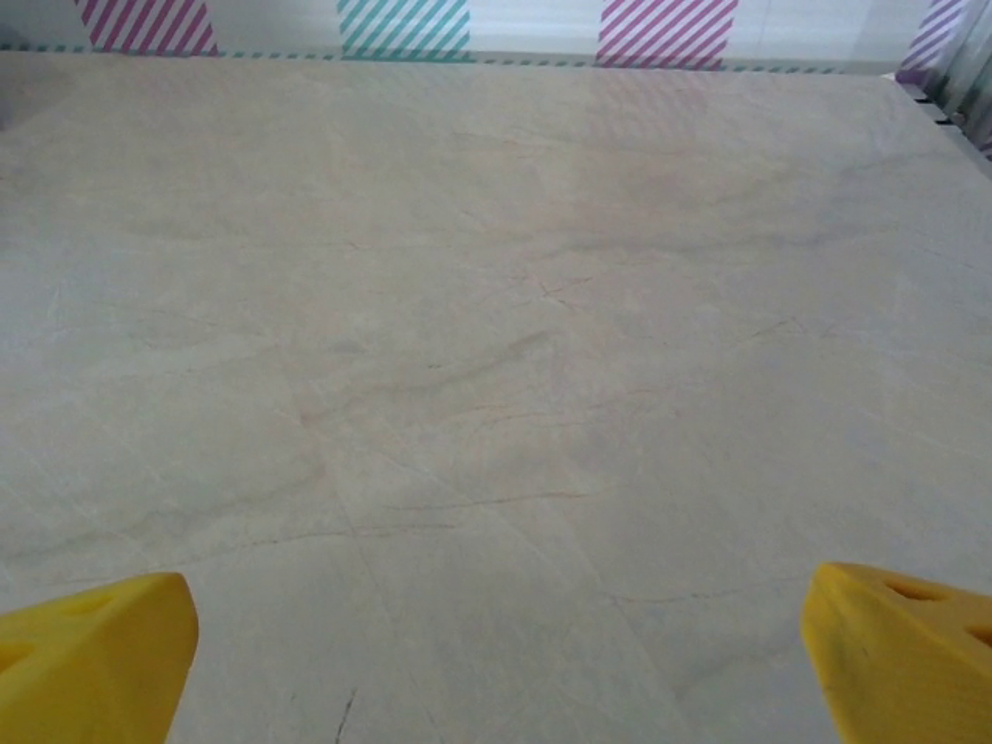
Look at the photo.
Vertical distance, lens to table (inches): 6.6
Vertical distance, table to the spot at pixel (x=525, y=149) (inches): 0.0
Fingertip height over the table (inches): 2.9
